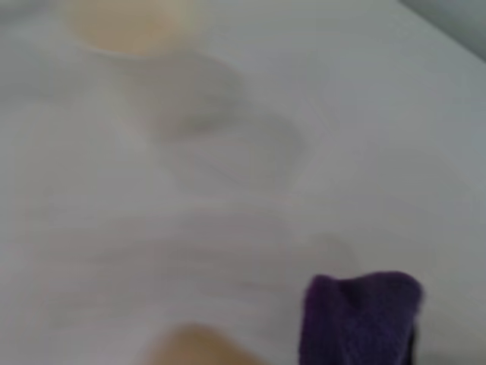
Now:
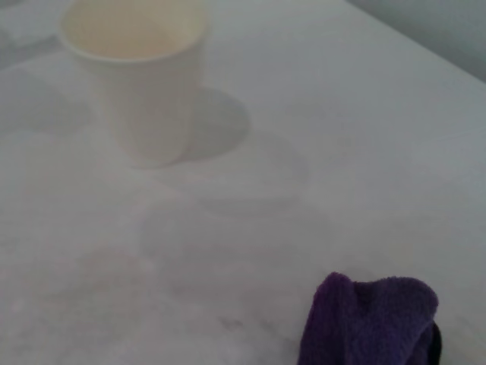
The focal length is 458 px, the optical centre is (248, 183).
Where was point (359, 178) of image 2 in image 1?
[384, 160]
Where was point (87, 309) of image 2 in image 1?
[147, 271]
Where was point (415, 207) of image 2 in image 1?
[432, 190]
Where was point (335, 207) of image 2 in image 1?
[360, 187]
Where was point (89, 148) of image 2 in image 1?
[139, 122]
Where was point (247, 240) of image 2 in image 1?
[280, 216]
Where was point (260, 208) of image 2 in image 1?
[293, 186]
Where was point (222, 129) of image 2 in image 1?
[259, 106]
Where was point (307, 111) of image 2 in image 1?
[339, 89]
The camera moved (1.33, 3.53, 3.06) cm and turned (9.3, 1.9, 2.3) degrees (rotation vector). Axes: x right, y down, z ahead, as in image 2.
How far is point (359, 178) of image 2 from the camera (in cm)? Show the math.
Same point in image 1: (384, 160)
Lens distortion: small
Without the rotation = (384, 160) rotated by (-9.3, -1.9, -2.3) degrees = (369, 229)
Disparity in y = 229 − 178 = 51 px
Pixels from centre = 229 − 183 = 46 px
Depth = (focal length × move down − pixels from centre × move ahead) / disparity = (458 × 3.53 − 46 × 3.06) / 51 = (1616.74 − 140.76) / 51 = 1475.98 / 51 = 28.9 cm
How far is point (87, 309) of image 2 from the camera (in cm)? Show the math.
Same point in image 1: (147, 271)
Lens distortion: small
Without the rotation = (147, 271) rotated by (-9.3, -1.9, -2.3) degrees = (131, 357)
Disparity in y = 357 − 309 = 48 px
Pixels from centre = 357 − 183 = 174 px
Depth = (focal length × move down − pixels from centre × move ahead) / disparity = (458 × 3.53 − 174 × 3.06) / 48 = (1616.74 − 532.44) / 48 = 1084.3 / 48 = 22.6 cm
